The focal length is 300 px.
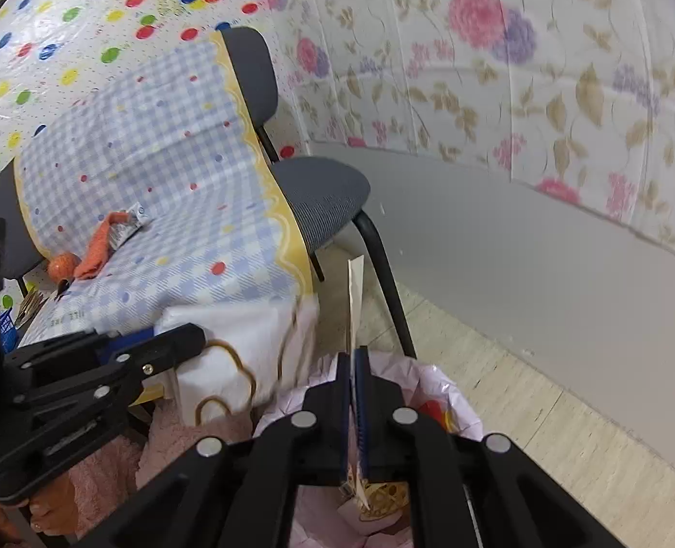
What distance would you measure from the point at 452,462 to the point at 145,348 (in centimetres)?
13.8

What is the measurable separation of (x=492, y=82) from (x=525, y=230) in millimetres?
253

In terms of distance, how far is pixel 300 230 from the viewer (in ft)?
0.97

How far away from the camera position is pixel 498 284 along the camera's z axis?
551 mm

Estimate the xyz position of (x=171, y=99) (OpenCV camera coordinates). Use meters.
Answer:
(-0.339, -0.358, 0.460)

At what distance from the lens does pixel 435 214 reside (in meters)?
0.61

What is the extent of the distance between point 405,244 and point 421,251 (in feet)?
0.18

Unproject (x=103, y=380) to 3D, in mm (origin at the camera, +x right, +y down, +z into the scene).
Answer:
(-98, 42, 89)

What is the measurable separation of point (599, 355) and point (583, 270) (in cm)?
18.0

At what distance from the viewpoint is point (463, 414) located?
278 mm

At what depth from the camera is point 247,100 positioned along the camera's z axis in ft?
1.68

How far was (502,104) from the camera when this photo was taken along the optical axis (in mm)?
347

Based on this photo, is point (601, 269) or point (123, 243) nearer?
point (601, 269)

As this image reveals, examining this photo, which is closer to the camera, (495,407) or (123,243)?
(123,243)

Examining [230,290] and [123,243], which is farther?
[123,243]

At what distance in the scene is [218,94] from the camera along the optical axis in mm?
488

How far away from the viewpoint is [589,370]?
0.41m
